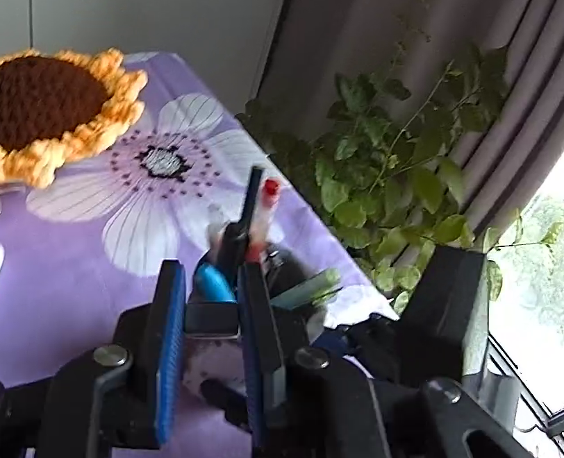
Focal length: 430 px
The camera is separated from the crocheted sunflower at [37, 113] by twenty-nine centimetres.
Given pixel [8, 285] and pixel [377, 131], the farther one from the lens is pixel [377, 131].
The purple floral tablecloth at [48, 338] lies at roughly twenty-five centimetres from the camera.
The depth of pixel [221, 273] is nineteen centimetres.
The range from the camera to pixel [119, 185] is thirty-six centimetres.
